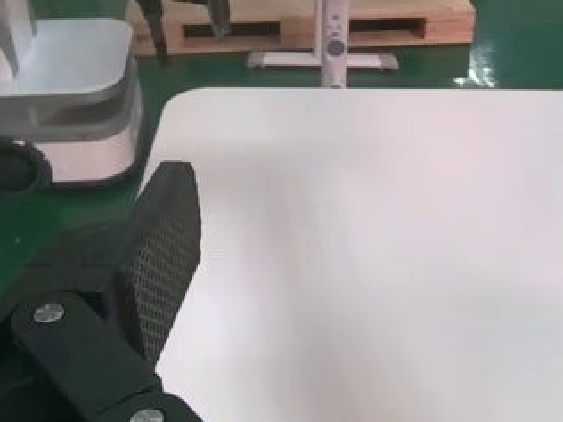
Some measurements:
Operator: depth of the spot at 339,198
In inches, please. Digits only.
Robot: 29.6
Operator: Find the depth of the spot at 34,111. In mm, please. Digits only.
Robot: 1911
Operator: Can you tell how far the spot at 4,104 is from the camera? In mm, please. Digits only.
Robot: 1890
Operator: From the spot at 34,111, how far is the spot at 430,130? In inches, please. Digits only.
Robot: 51.9
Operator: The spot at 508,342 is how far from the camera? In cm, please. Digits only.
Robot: 59.5
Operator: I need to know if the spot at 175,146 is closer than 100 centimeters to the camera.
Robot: Yes.
